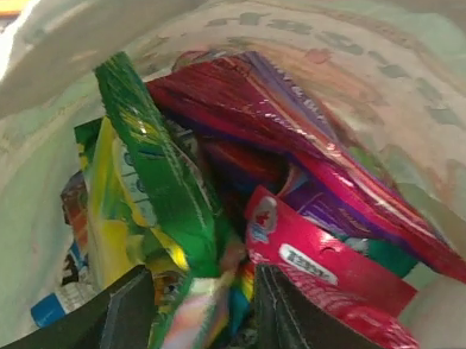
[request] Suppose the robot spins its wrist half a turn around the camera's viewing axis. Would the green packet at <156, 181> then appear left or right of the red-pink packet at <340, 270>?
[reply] right
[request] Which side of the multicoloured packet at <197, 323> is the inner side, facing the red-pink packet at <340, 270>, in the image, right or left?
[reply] right
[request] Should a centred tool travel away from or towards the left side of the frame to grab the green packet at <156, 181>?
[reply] towards
